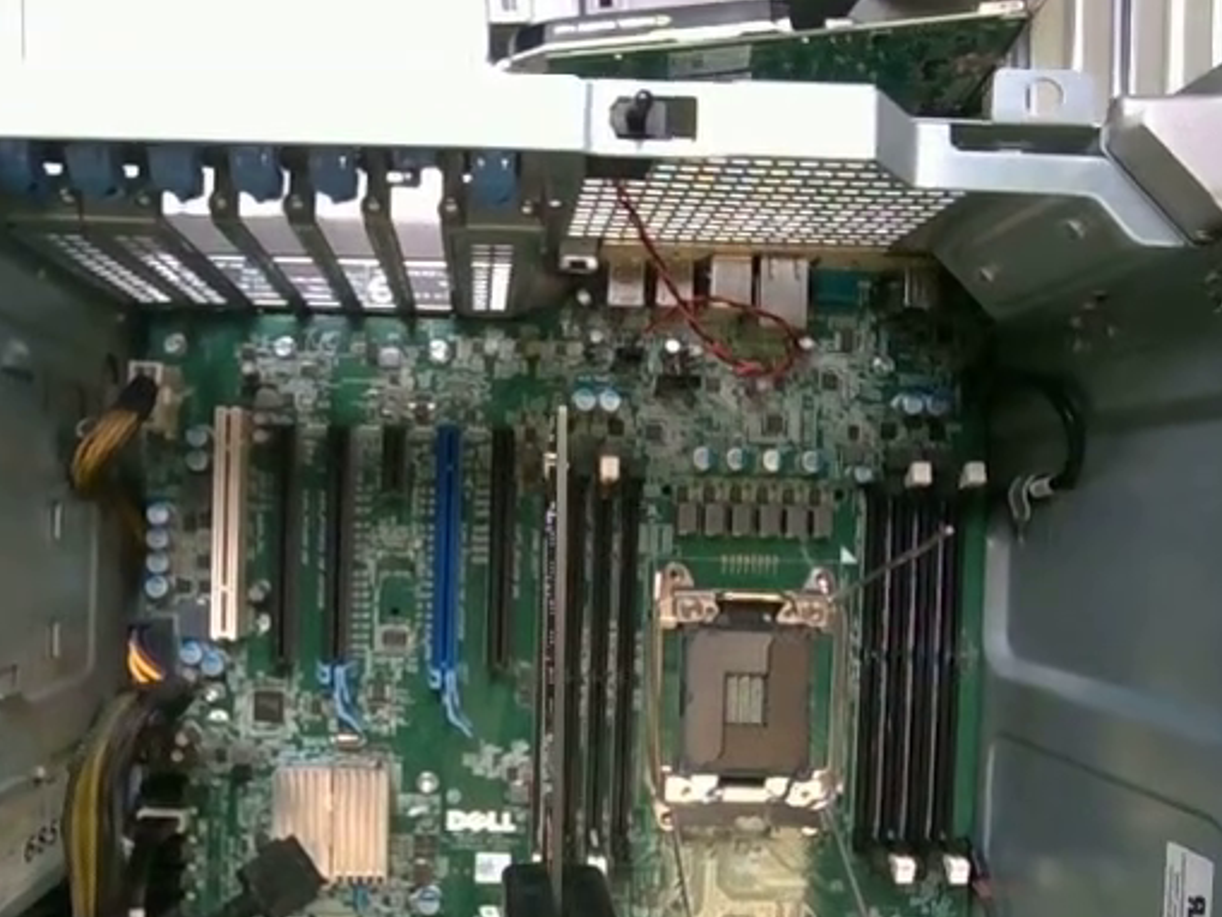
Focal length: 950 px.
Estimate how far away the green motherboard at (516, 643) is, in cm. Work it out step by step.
True size: about 30.7 cm
Opposite edges: (174, 650), (976, 635)
Size in the image = sqrt((976 - 174)^2 + (650 - 635)^2) = 802 px
Distance from the camera = focal length * true size / size in the image = 950 * 30.7 / 802 = 36.4 cm
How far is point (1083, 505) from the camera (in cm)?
31.0
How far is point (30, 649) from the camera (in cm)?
28.9
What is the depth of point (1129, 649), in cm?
28.6
